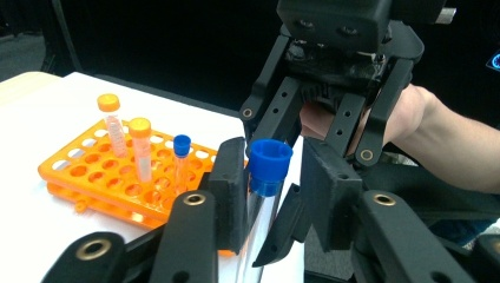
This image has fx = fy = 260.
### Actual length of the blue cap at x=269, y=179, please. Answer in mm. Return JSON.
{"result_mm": 27}

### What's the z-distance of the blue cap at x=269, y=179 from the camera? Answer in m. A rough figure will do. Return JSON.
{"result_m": 0.12}

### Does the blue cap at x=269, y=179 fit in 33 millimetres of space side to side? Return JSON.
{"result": true}

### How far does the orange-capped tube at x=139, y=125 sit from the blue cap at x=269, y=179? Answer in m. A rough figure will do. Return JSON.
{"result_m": 0.17}

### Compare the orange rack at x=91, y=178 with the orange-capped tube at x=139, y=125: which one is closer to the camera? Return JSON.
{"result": "orange-capped tube"}

